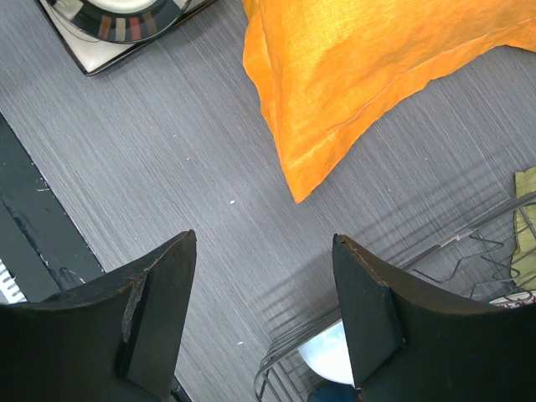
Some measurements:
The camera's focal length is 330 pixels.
For someone looking through this camera's viewfinder, is the round dark-rimmed plate seen at (118, 21) on their right or left?
Options: right | left
left
A hand reaching in from which edge of the photo is less likely to knock the round dark-rimmed plate seen at (118, 21), right or left?
Options: left | right
right
With the gripper at the image centre, which of its sides is less likely to bump the olive-green cloth seen at (522, 267), right or left?
Options: right | left
left
